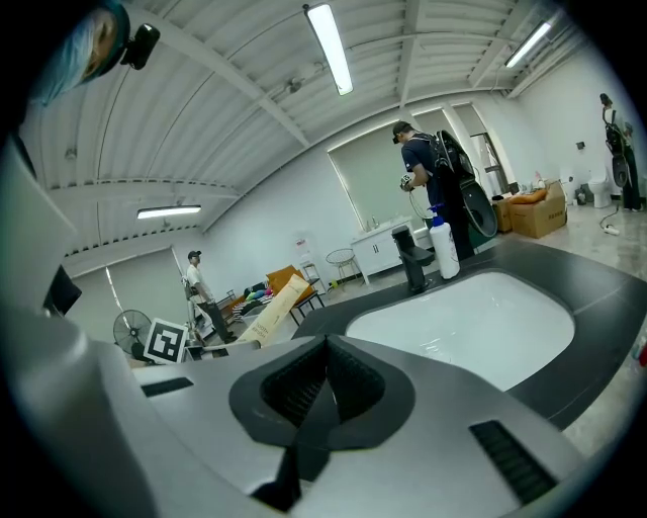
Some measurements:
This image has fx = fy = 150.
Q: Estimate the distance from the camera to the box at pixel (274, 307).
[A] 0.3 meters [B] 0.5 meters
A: A
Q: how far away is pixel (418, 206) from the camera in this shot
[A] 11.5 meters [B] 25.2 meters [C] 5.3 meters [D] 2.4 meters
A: D
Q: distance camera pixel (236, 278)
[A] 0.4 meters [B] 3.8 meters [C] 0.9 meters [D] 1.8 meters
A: B
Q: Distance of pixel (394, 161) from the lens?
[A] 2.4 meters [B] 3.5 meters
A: A
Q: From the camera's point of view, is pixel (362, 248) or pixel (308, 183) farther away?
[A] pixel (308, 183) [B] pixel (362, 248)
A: A
